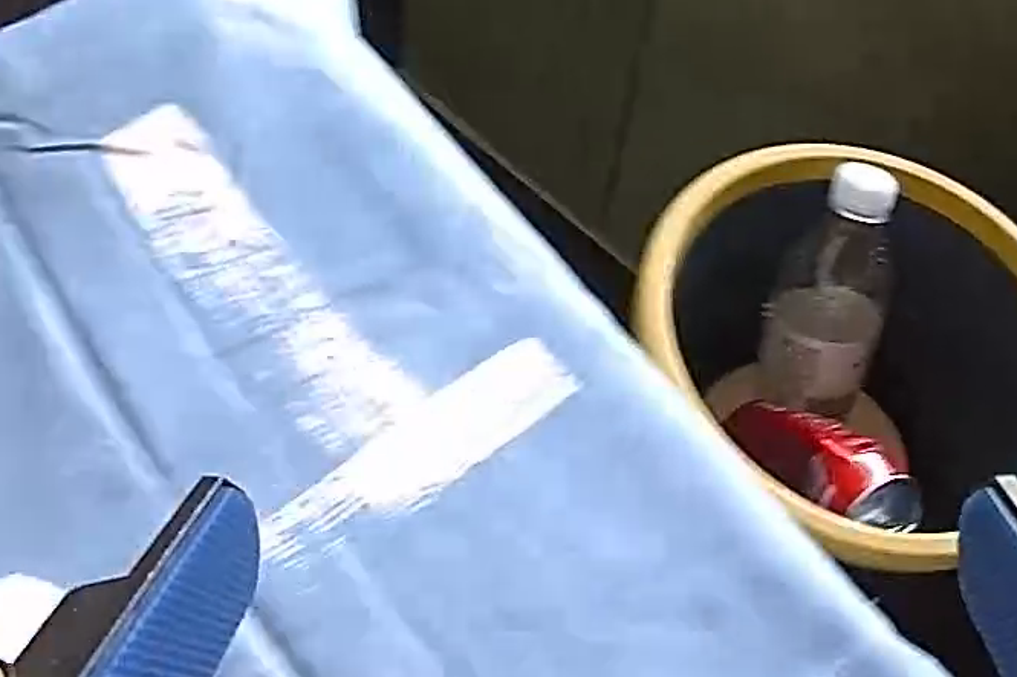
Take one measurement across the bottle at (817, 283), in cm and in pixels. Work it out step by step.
True size ≈ 6.2 cm
Opposite edges: (779, 271), (885, 304)
Size in pixels = √((885 − 779)² + (304 − 271)²) = 111 px
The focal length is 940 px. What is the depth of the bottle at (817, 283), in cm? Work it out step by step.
Depth = focal length × true size / size in pixels = 940 × 6.2 / 111 = 52.5 cm
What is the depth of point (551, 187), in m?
1.238
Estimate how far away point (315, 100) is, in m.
0.386
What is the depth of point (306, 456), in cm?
29.0
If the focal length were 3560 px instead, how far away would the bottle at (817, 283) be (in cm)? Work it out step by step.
Depth = focal length × true size / size in pixels = 3560 × 6.2 / 111 = 198.8 cm
